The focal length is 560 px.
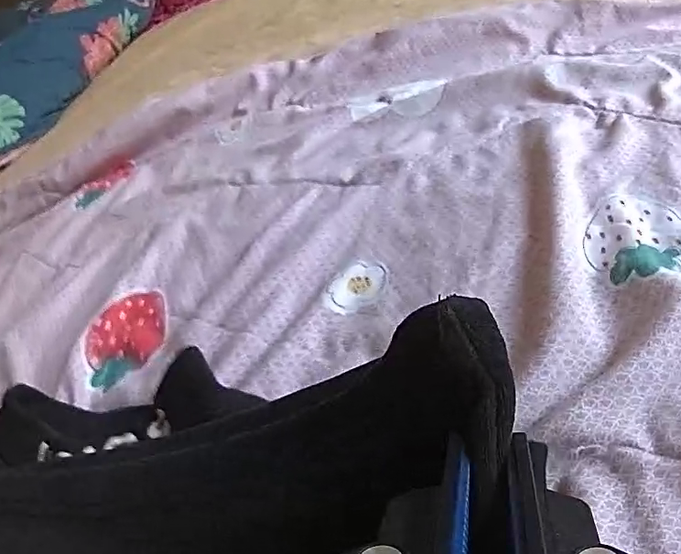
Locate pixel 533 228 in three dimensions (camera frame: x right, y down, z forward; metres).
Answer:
(0.094, -0.025, 0.266)

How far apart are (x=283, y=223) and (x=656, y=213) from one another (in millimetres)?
219

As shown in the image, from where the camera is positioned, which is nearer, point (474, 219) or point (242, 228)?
point (474, 219)

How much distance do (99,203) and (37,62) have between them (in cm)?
71.1

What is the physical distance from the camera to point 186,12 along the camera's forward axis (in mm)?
1382

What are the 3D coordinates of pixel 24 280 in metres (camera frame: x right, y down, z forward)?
(-0.284, -0.001, 0.441)

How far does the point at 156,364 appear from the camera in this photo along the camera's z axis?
0.297 metres

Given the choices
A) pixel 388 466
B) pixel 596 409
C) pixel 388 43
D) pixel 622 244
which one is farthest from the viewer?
pixel 388 43

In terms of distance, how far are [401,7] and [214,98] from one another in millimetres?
339

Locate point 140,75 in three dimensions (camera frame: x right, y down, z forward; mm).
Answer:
(-388, -366, 955)

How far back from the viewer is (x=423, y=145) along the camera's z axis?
1.211ft

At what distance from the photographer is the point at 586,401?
0.604 ft

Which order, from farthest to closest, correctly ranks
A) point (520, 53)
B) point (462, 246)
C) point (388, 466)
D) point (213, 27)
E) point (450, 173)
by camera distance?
point (213, 27), point (520, 53), point (450, 173), point (462, 246), point (388, 466)

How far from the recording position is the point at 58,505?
20.6 centimetres

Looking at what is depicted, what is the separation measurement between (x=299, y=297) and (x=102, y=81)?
1.032 m

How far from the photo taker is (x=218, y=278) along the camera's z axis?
0.337 meters

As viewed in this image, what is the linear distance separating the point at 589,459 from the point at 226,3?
4.488 ft

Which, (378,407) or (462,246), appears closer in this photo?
(378,407)

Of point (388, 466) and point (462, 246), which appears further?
point (462, 246)

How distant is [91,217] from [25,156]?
0.564 metres

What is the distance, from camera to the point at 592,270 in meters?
0.230

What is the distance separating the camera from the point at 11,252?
0.496m

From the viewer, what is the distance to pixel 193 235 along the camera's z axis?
0.383 metres
